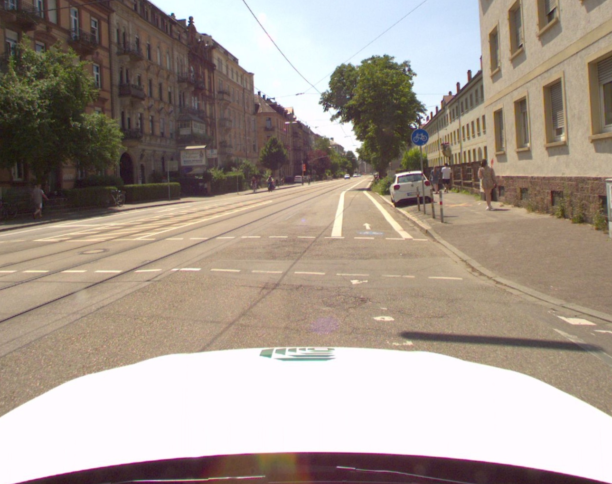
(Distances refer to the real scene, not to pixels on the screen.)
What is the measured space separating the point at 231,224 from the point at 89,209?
14.7m

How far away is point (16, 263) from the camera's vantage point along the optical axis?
9.64 meters

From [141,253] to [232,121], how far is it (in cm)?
6183

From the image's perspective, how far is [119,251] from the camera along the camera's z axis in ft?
35.0

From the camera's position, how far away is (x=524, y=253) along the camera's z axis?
27.6ft

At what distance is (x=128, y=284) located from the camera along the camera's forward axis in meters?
7.12

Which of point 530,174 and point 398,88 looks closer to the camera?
point 530,174

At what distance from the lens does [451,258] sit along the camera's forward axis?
8.70 metres

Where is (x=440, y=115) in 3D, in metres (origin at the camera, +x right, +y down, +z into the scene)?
(21.46, -20.24, 72.60)

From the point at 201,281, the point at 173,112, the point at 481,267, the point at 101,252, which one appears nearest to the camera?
the point at 201,281

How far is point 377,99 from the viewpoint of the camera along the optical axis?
35.4 meters

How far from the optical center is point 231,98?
68526mm

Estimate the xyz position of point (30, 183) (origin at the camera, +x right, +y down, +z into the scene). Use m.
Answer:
(-14.64, -3.11, 23.69)

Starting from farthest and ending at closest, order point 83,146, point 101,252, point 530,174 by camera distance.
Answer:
1. point 83,146
2. point 530,174
3. point 101,252

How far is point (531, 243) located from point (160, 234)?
9.72 m

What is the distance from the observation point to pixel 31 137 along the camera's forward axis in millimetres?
21587

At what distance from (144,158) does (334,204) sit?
87.4ft

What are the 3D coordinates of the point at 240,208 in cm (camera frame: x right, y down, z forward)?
(-328, -168, 2269)

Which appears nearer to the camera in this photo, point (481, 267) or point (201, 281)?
point (201, 281)

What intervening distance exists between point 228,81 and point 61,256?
6170 centimetres

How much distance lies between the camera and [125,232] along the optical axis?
14749 mm

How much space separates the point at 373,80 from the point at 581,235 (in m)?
28.4

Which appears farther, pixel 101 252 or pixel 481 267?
pixel 101 252
